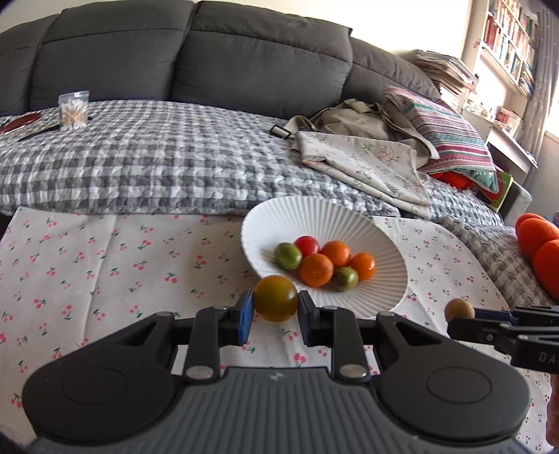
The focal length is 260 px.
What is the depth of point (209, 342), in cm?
7.6
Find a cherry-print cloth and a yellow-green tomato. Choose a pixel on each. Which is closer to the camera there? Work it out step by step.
Cherry-print cloth: at (78, 278), depth: about 22.4 cm
Yellow-green tomato: at (276, 298), depth: about 14.2 cm
Comparison: 14.2 < 22.4
Closer: yellow-green tomato
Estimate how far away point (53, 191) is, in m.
0.271
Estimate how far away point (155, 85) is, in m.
0.664
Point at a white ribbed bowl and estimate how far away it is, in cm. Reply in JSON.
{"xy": [278, 219], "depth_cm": 34.9}
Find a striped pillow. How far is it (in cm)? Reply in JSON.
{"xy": [463, 152], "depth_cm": 57.5}
